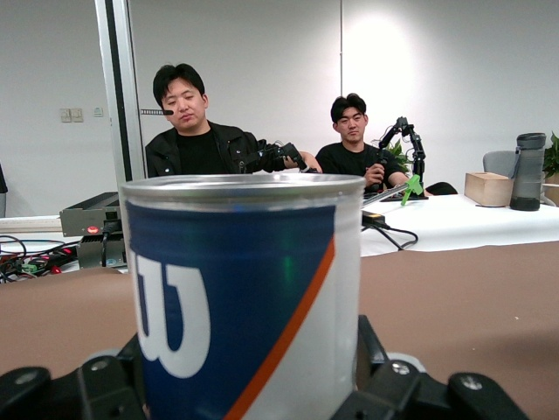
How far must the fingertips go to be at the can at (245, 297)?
8.5 centimeters
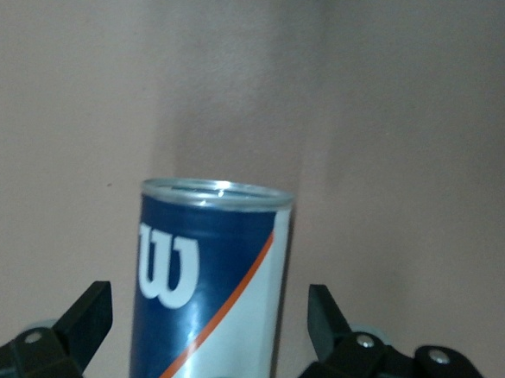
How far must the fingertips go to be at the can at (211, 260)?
4.0 centimeters
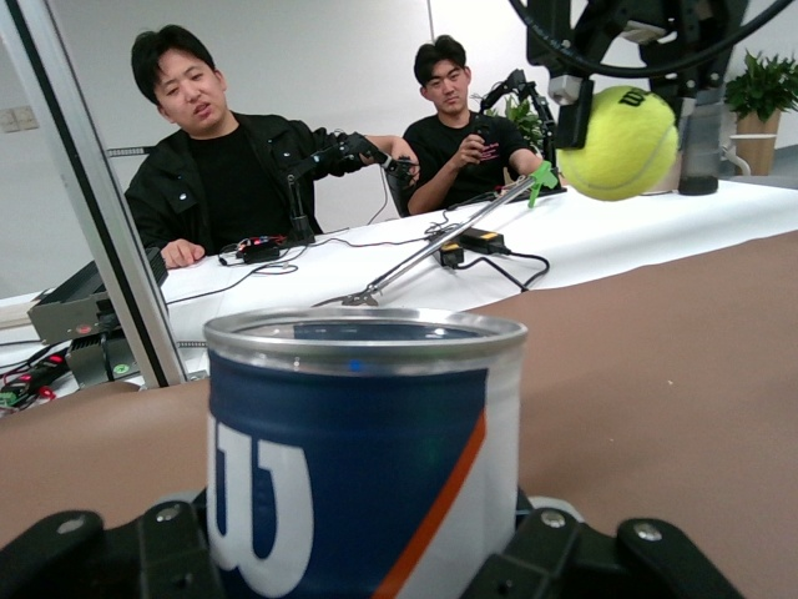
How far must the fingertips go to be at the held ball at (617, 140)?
30.6 centimeters
